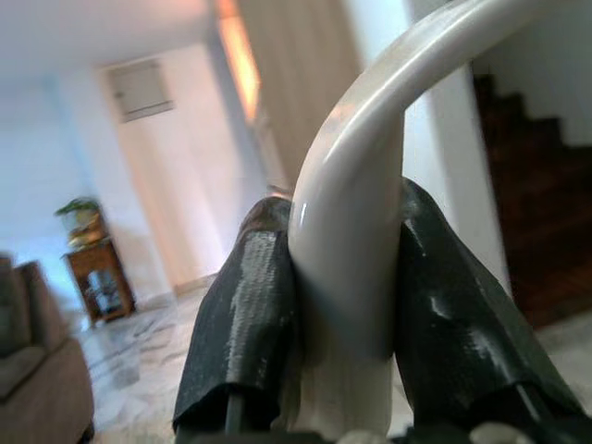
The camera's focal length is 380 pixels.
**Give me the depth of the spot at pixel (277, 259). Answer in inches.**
2.6 in

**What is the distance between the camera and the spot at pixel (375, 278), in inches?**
2.5 in

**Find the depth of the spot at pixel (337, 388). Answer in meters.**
0.076 m

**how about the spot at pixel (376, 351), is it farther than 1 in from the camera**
Yes

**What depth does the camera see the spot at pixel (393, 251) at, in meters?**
0.063 m

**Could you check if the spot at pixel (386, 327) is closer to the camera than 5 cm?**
No

